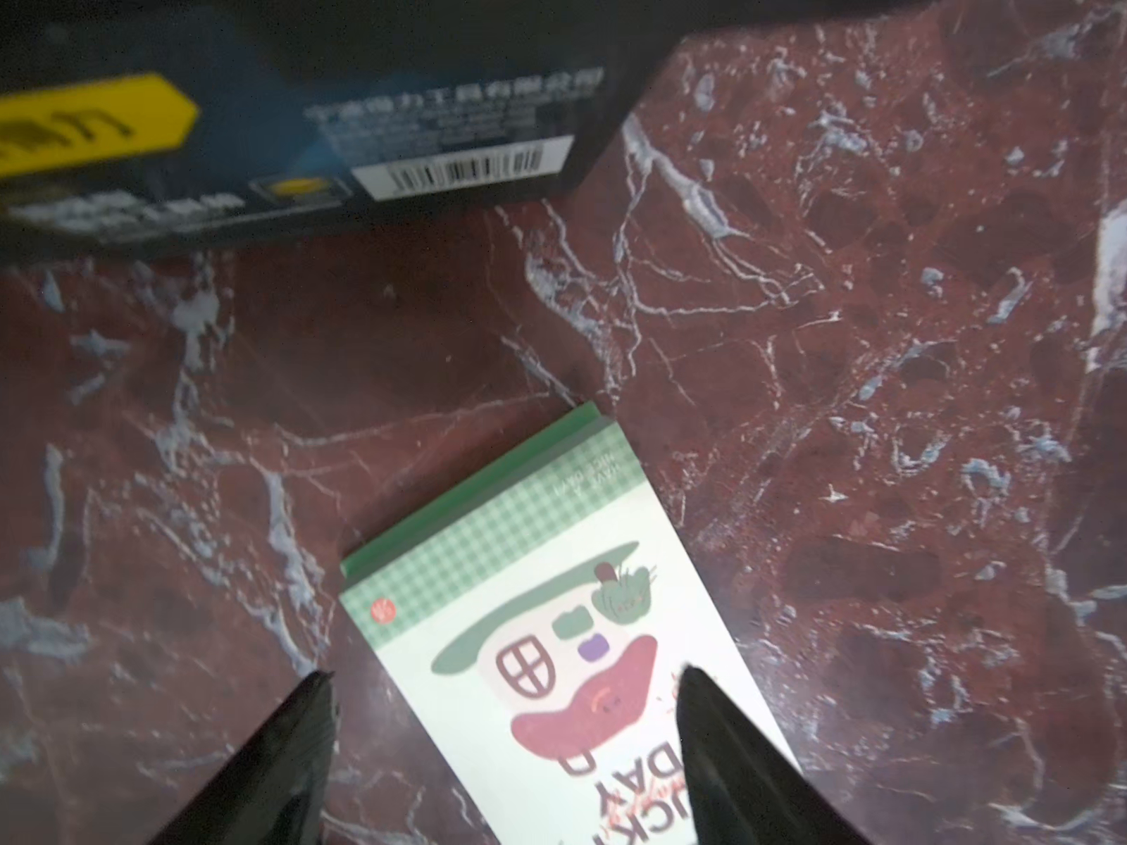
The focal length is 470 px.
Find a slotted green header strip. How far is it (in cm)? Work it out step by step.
Position in the image: (592, 473)
Endpoints: (349, 612), (628, 444)
Size in the image = √((628 − 349)² + (612 − 444)²) = 326 px
True size ≈ 9.0 cm
Distance = focal length × true size / size in the image = 470 × 9.0 / 326 = 13.0 cm
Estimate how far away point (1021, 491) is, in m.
0.152
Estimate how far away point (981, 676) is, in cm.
16.1
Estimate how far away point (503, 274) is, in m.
0.137
